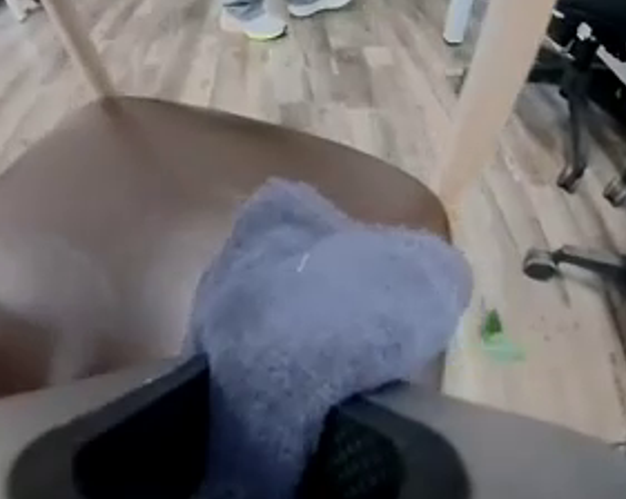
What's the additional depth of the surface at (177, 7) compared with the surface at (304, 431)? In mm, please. 1155 millimetres
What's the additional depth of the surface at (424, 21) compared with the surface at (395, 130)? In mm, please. 307 millimetres
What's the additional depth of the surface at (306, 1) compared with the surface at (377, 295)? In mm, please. 986 millimetres
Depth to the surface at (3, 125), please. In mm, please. 867 millimetres
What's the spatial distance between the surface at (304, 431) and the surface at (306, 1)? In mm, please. 1392 millimetres
